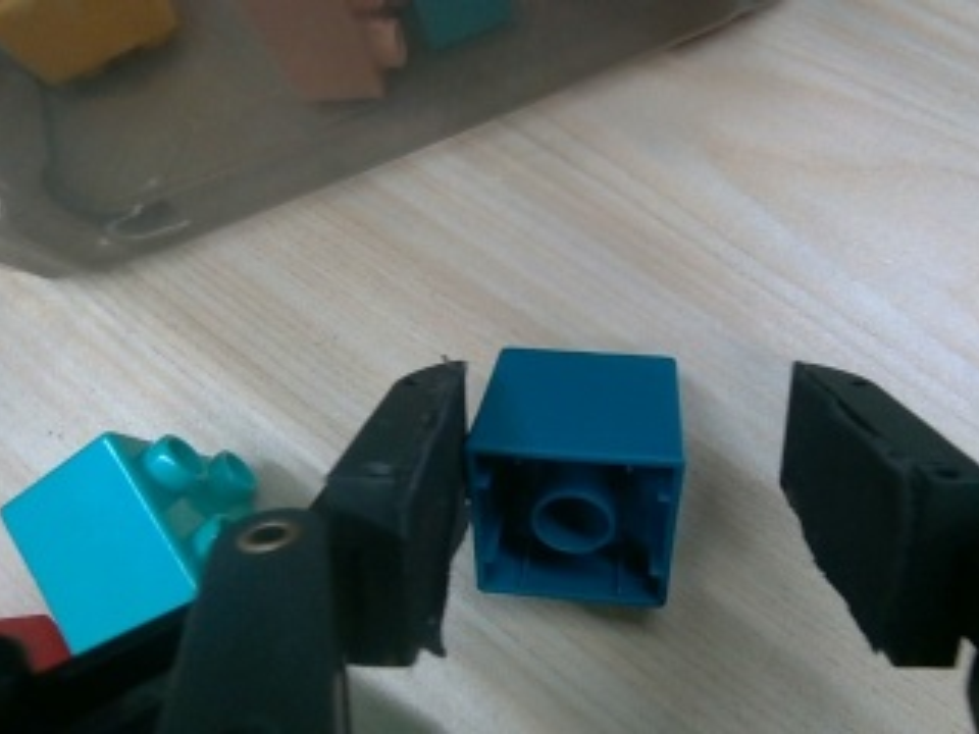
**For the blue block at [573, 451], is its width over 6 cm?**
no

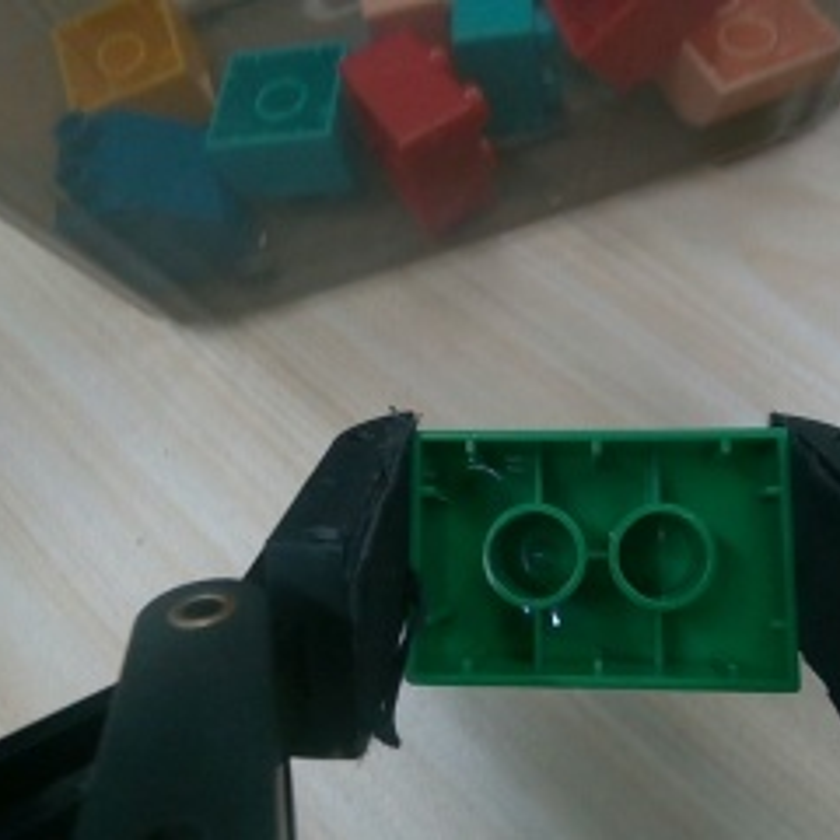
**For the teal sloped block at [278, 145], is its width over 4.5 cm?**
no

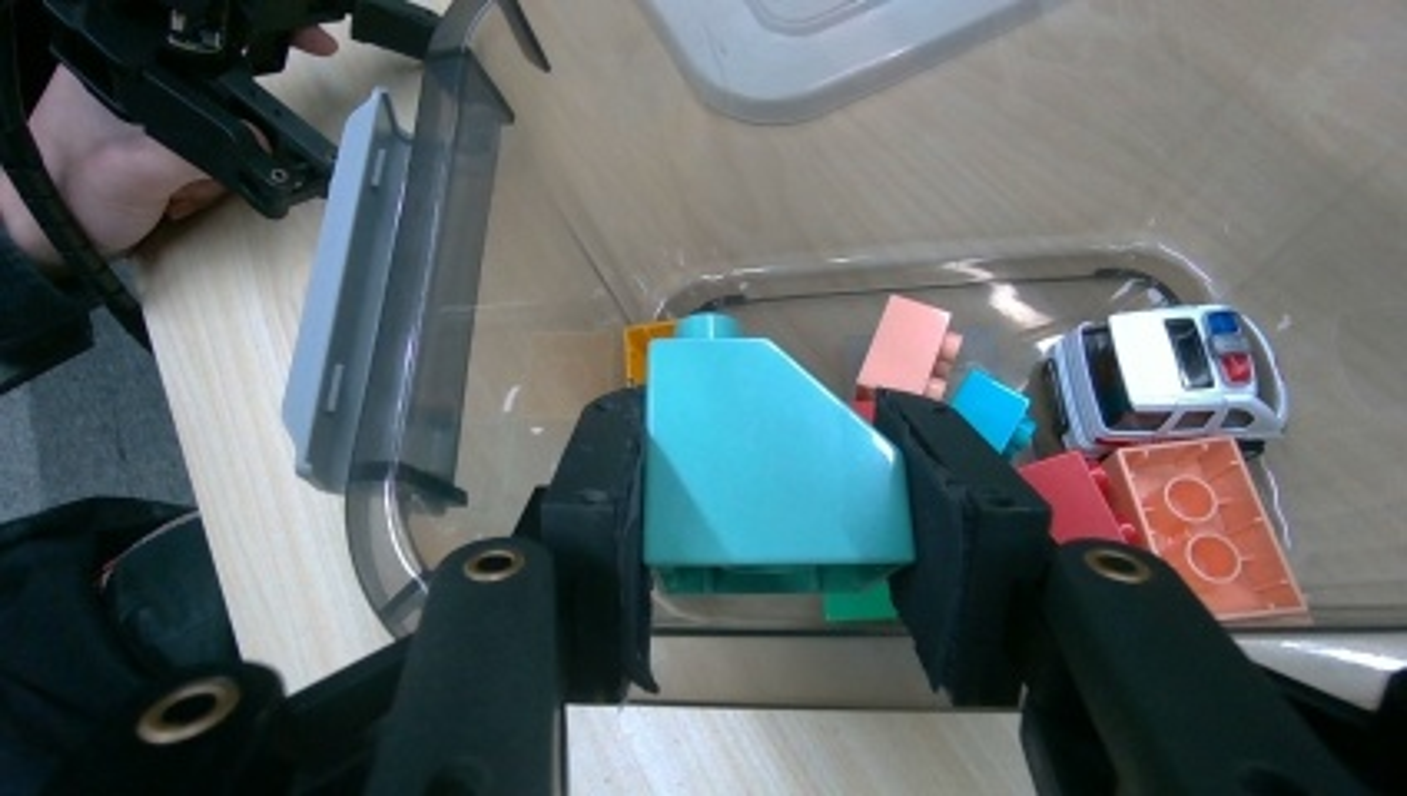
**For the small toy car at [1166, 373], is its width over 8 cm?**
no

